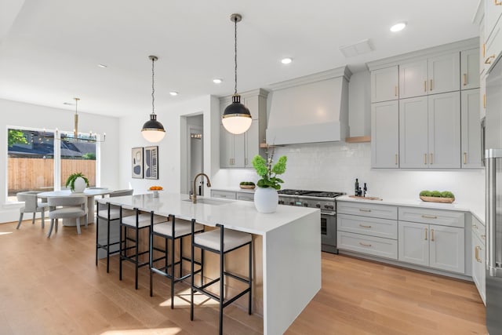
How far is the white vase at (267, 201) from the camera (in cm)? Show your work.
Edges: (266, 187), (266, 213)
Physical size ≈ 24.2 cm
Size in the image = 213 - 187 = 26 px
Focal length ≈ 250 px
Depth = focal length · physical size / size in the image = 250 · 24.2 / 26 = 232.7 cm
